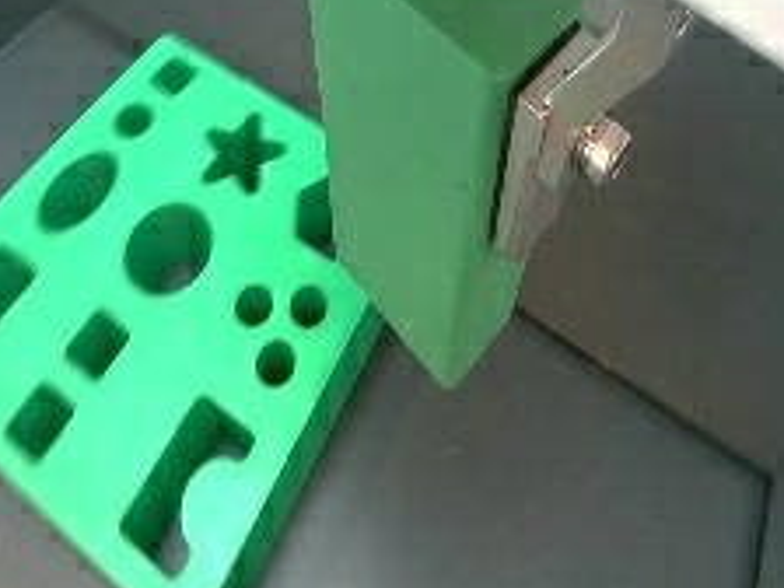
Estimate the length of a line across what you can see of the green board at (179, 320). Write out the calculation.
Physical span ≈ 23.0 cm
Edge pixels: (28, 176), (317, 452)
Span in pixels = √((317 - 28)² + (452 - 176)²) = 400 px
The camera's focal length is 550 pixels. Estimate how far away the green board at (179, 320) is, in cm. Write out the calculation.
Depth = focal length × physical span / span in pixels = 550 × 23.0 / 400 = 31.6 cm
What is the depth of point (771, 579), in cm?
29.5
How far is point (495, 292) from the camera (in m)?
0.165
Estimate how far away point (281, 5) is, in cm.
41.5
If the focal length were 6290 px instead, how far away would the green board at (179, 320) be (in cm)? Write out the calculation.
Depth = focal length × physical span / span in pixels = 6290 × 23.0 / 400 = 361.7 cm
